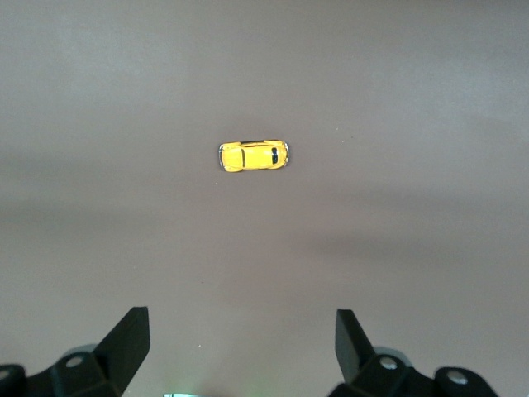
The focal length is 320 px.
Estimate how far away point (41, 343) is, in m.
0.63
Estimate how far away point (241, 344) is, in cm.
63.1
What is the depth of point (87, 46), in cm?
48.8
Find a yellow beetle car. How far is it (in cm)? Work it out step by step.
Position in the image: (250, 155)
Edges: (219, 158), (289, 153)
Apparent size = √((289 − 219)² + (158 − 153)²) = 70 px
True size ≈ 11.3 cm
Distance = focal length × true size / apparent size = 320 × 11.3 / 70 = 51.7 cm
